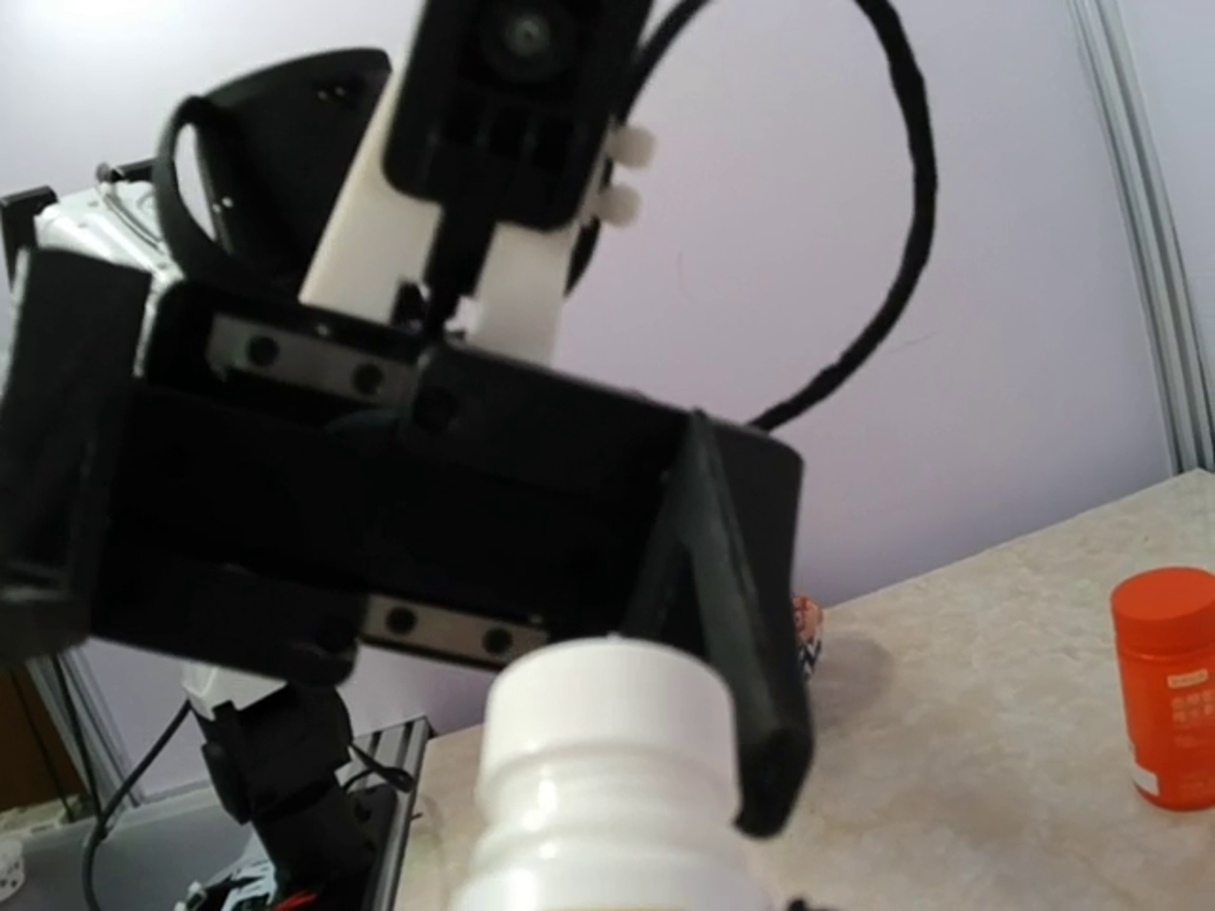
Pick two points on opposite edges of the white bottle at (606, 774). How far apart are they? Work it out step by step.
Real span ≈ 2.7 cm
Opposite edges: (479, 774), (737, 774)
Span in pixels = 737 - 479 = 258 px
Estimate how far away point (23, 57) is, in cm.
67.9
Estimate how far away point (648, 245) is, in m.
0.76
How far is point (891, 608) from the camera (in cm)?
73.4
